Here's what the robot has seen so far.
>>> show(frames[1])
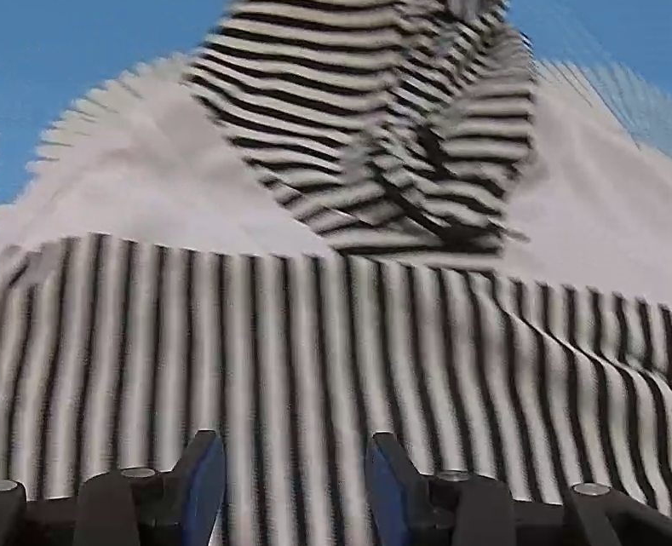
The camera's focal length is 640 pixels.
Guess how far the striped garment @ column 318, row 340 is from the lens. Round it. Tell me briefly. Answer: 30 cm from the camera.
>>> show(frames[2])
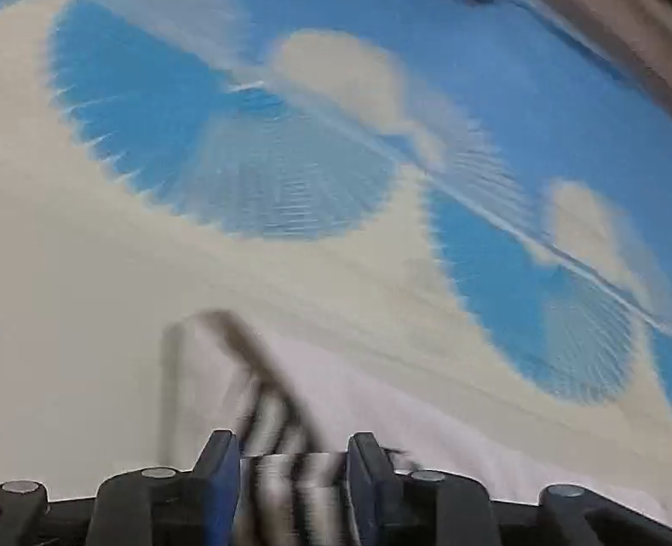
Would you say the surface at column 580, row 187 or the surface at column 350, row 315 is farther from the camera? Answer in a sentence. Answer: The farther one is the surface at column 580, row 187.
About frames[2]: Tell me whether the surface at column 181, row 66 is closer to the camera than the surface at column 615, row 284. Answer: Yep.
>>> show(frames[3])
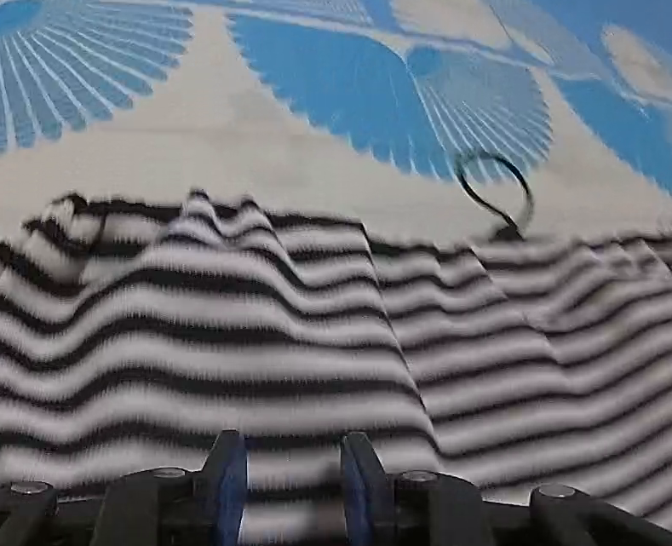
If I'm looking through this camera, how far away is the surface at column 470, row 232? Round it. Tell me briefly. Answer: About 36 cm.
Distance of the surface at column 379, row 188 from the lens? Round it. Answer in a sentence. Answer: It's about 35 cm away.
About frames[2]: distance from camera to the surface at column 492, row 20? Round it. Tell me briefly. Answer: Looks like 82 cm.
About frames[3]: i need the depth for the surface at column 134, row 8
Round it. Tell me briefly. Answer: Maybe 38 cm.
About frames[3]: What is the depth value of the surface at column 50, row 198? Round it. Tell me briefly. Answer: Roughly 27 cm.
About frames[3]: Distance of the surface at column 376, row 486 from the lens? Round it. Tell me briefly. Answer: Maybe 11 cm.
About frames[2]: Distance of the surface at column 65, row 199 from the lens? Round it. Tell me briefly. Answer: Approximately 30 cm.
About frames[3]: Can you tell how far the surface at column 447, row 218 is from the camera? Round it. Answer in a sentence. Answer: I'd say 36 cm.
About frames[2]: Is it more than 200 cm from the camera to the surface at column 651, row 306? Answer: Nope.
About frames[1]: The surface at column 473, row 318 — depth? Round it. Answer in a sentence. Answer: It's about 31 cm away.
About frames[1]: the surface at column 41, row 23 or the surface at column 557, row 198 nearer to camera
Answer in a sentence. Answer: The surface at column 557, row 198 sits closer.
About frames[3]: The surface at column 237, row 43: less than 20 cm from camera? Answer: Nope.
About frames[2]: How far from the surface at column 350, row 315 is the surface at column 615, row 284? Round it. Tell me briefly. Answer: 36 cm
